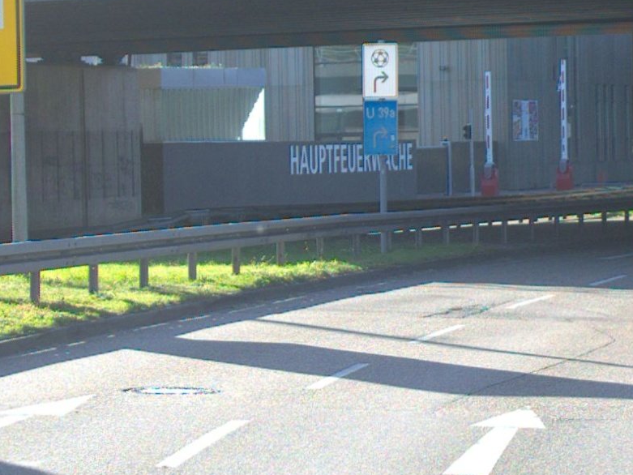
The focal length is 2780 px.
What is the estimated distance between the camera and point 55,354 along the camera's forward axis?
25.6 metres

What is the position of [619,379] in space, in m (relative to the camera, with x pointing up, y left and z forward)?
(-1.23, -2.64, 24.15)

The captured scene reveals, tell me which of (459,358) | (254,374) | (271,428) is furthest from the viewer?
(459,358)

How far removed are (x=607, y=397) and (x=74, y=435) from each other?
5558mm

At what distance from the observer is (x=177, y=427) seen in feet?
61.1

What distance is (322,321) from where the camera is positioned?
32034mm

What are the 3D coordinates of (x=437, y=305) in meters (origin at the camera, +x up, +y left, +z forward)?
(-0.87, -1.53, 35.31)

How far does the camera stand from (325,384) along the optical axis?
22927 millimetres

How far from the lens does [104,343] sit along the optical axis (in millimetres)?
27065

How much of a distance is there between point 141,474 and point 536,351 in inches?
494

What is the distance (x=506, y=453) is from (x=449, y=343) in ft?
37.1

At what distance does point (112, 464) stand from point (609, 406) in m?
5.82

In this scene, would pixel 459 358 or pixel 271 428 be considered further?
pixel 459 358

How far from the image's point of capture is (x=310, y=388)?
22412 millimetres

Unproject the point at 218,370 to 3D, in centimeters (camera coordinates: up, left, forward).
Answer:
(-115, 86, 2433)

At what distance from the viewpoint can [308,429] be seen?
1875 cm

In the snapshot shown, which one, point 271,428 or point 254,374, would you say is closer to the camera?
point 271,428

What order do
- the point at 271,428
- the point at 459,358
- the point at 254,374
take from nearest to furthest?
the point at 271,428, the point at 254,374, the point at 459,358

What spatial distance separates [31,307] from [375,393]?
9.41m

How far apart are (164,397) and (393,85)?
2501 cm

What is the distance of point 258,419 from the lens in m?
19.4

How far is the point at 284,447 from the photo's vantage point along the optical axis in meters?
17.2
